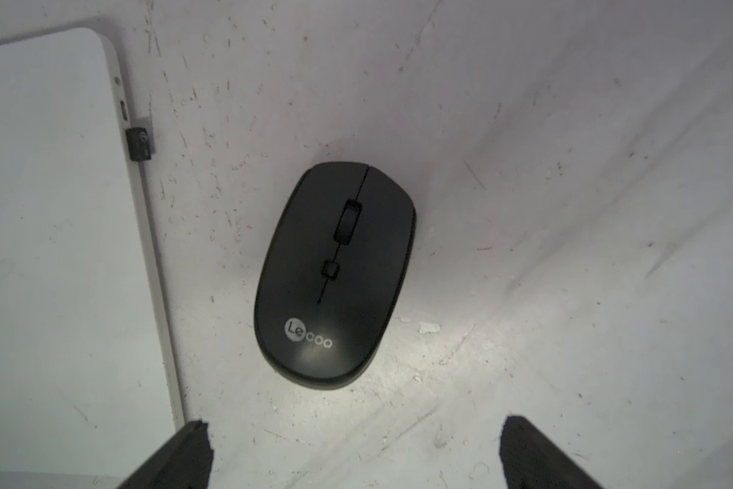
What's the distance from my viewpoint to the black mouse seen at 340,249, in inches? 5.4 in
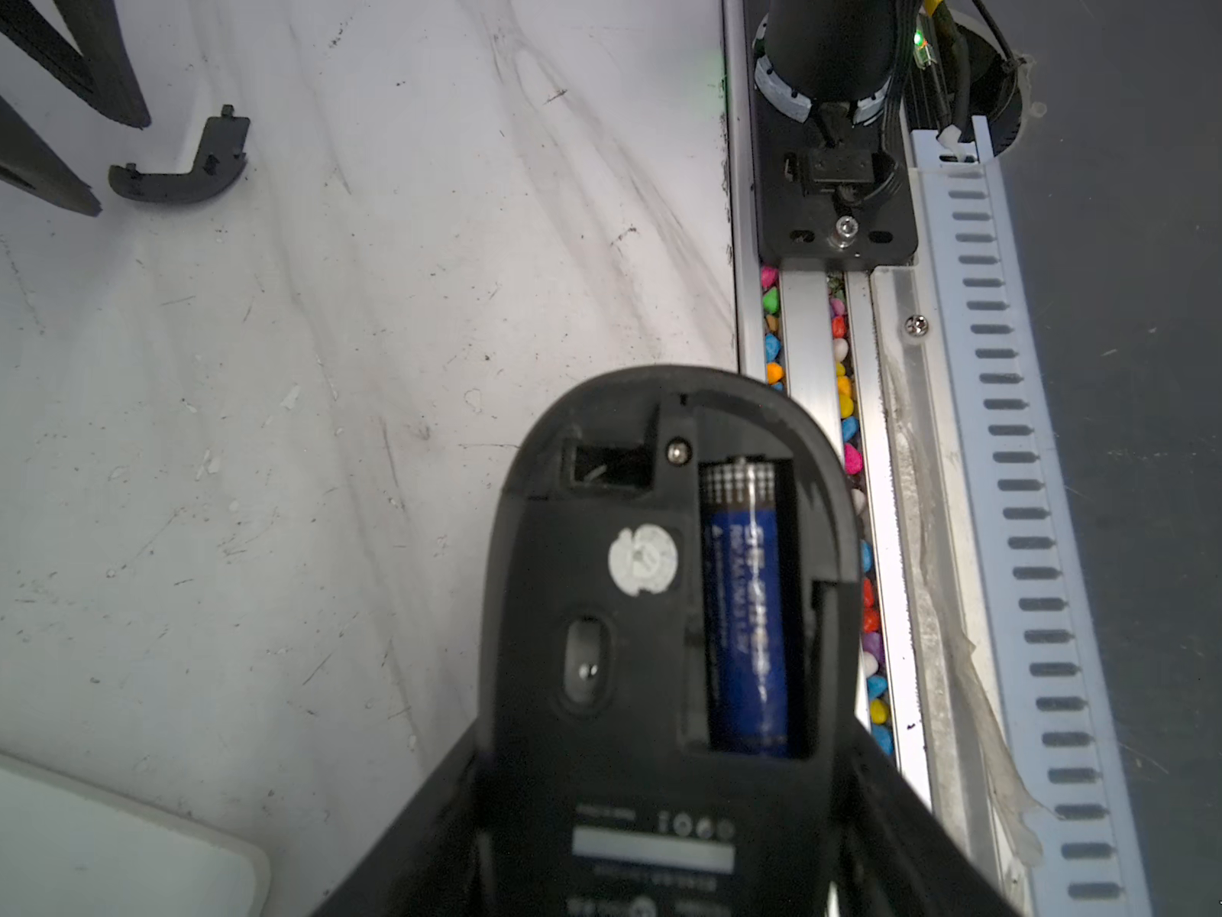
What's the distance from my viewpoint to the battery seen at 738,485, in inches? 3.2 in
